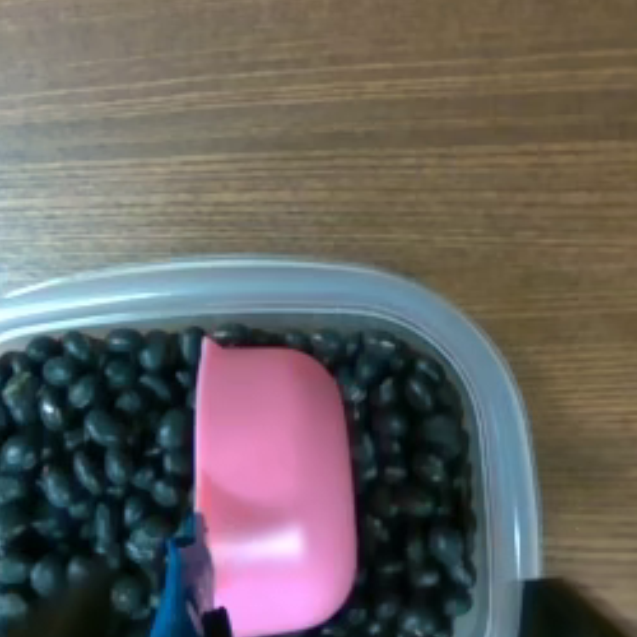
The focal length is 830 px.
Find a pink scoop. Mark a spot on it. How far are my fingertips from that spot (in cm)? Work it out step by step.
Where the fingertips would meet: at (323, 614), depth ≈ 9.5 cm
Pink scoop: at (273, 444), depth ≈ 18.9 cm
Ahead = object depth - fingertip depth = 18.9 - 9.5 = 9.4 cm
Right of the fingertips ≈ -1.2 cm
Down from the fingertips ≈ -0.4 cm
Straight-line distance = sqrt(ahead^2 + right^2 + down^2) = sqrt(9.4^2 + (-1.2)^2 + (-0.4)^2) = 9.5 cm
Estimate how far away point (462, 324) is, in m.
0.186
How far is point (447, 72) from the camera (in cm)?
26.1
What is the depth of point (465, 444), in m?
0.220
